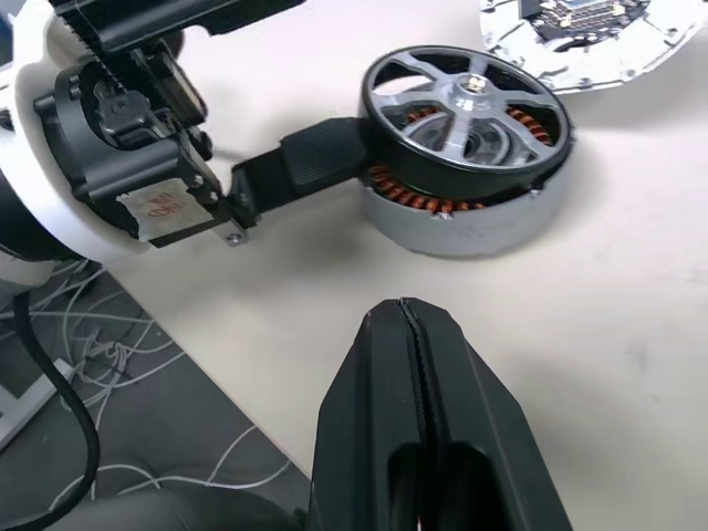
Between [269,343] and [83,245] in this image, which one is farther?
[269,343]

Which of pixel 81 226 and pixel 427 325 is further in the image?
pixel 81 226

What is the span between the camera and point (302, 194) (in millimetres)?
169

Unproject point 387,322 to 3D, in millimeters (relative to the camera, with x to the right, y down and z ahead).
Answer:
(7, 10, 80)

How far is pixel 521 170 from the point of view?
0.147m

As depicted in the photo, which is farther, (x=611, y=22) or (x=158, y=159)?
(x=611, y=22)

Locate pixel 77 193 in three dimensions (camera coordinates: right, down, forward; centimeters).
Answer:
(-7.5, -2.0, 11.9)

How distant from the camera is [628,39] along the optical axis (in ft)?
0.546

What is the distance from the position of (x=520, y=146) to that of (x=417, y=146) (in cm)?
4.1

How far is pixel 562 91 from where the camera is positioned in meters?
0.181

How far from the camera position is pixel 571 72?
176 mm

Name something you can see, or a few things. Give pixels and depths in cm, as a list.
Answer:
- housing (465,216): 15.6 cm

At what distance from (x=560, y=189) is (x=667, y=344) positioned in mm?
64

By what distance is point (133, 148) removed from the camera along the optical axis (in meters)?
0.117

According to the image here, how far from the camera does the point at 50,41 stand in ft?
0.454

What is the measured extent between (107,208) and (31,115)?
3.5 centimetres

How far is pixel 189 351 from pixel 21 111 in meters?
0.106

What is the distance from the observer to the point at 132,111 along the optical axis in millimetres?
117
